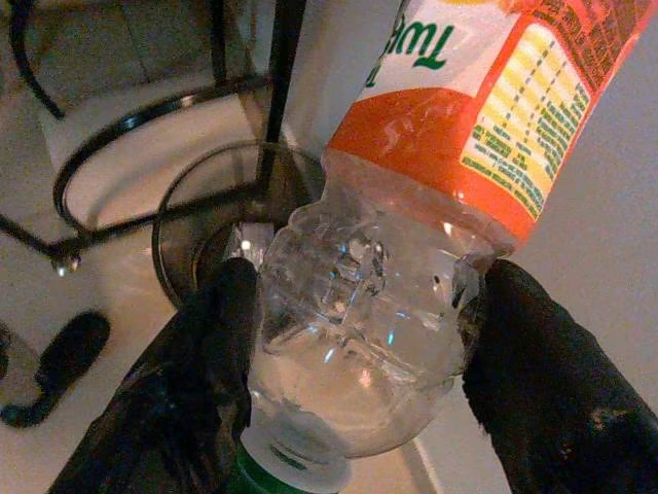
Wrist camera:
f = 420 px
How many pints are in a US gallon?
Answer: Eight pints
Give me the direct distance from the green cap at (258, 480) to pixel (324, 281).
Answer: ~4.9 cm.
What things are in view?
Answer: A clear plastic bottle with an orange label, two black gripper fingers, a round dark see-through container, a black metal frame, and a dark object on the floor.
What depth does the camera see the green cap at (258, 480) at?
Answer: ~9.4 cm.
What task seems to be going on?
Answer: The gripper seems to be dropping a plastic bottle into a bin or moving it nearby.
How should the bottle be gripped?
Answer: Hold it gently but firmly by the sides, since thin plastic can crumple if squeezed too hard.
